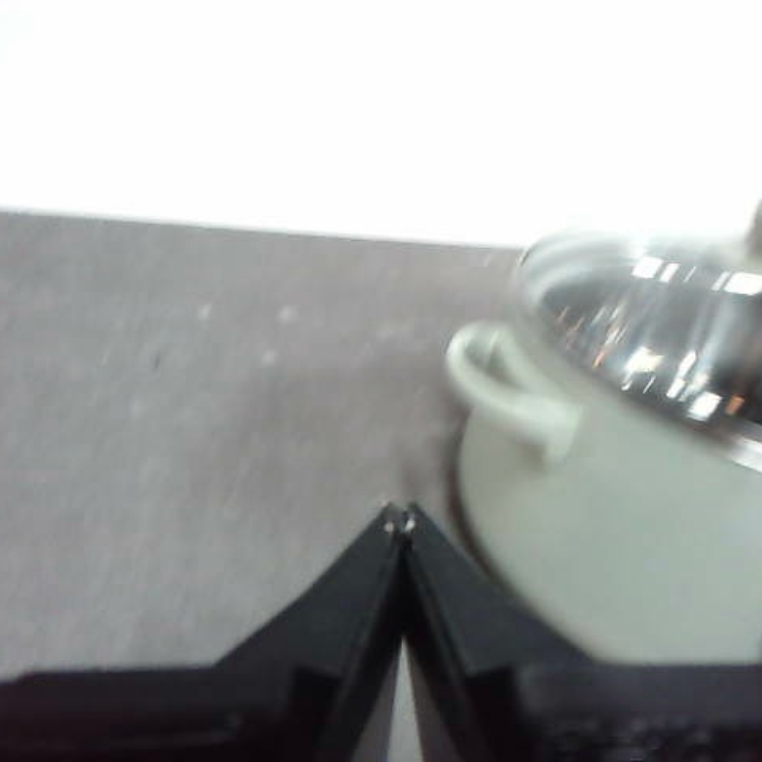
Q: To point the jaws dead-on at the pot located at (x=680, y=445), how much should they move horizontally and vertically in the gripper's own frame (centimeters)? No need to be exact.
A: right 10, down 4
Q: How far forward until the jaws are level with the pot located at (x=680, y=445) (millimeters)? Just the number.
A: 113
